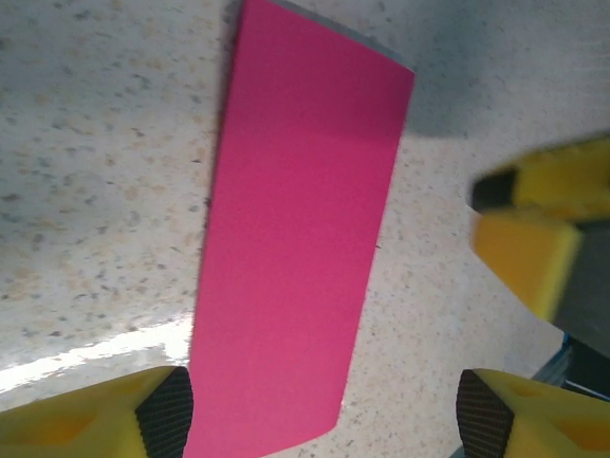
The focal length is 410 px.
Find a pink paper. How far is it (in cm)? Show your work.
Position in the image: (316, 105)
Edges: (255, 457), (331, 30)
Size in the image = √((331 - 255)² + (457 - 30)²) = 434 px
Physical size ≈ 19.8 cm
Distance from the camera = focal length · physical size / size in the image = 410 · 19.8 / 434 = 18.7 cm
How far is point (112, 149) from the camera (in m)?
0.12
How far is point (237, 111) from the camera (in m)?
0.15
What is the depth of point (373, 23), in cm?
18.9
